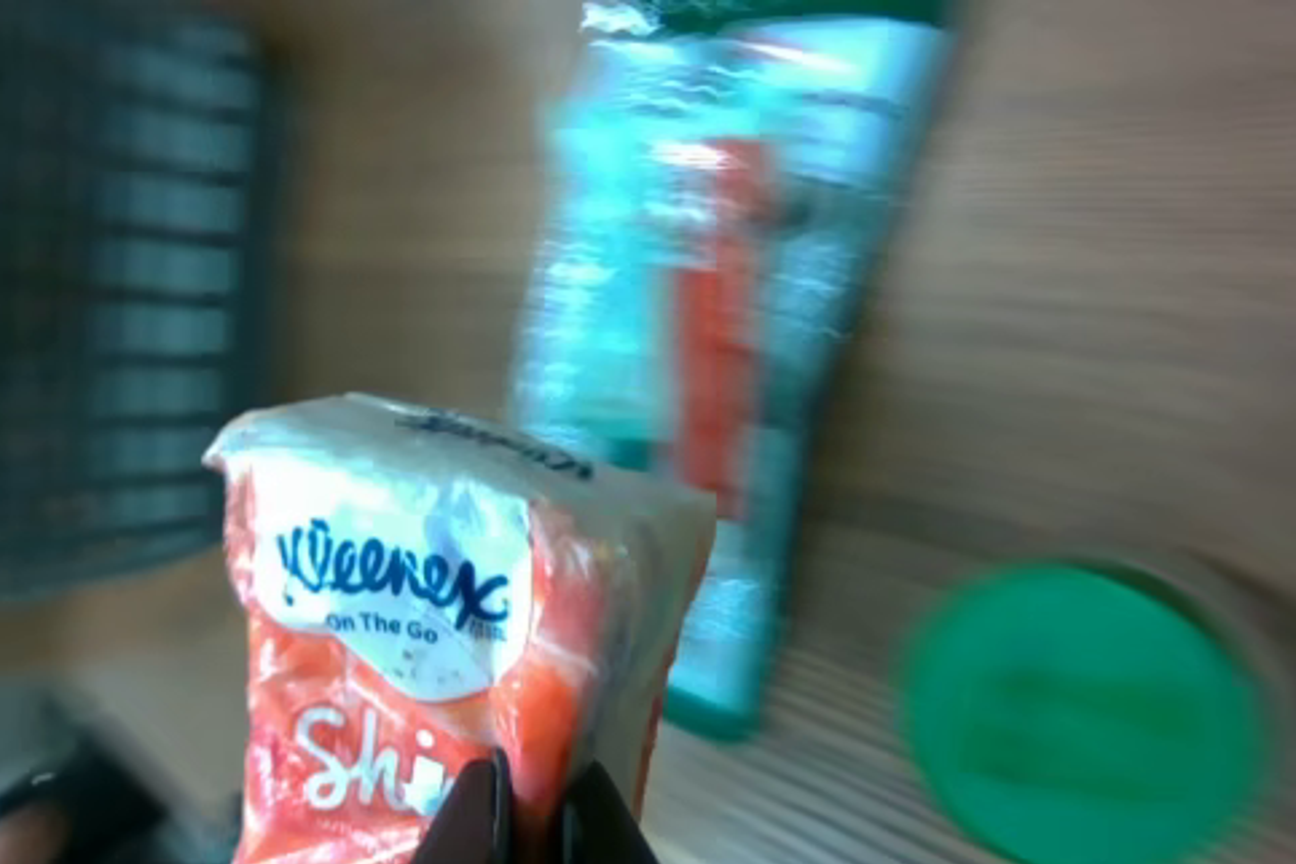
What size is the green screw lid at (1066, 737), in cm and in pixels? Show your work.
Physical size ≈ 6.4 cm
Endpoints: (971, 833), (1189, 615)
Apparent size = √((1189 - 971)² + (833 - 615)²) = 308 px
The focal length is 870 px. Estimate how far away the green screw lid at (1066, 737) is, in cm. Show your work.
Depth = focal length · physical size / apparent size = 870 · 6.4 / 308 = 18.1 cm
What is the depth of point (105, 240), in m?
0.464
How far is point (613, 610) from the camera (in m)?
0.087
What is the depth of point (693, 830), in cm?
34.2
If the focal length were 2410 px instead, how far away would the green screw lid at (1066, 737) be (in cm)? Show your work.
Depth = focal length · physical size / apparent size = 2410 · 6.4 / 308 = 50.1 cm
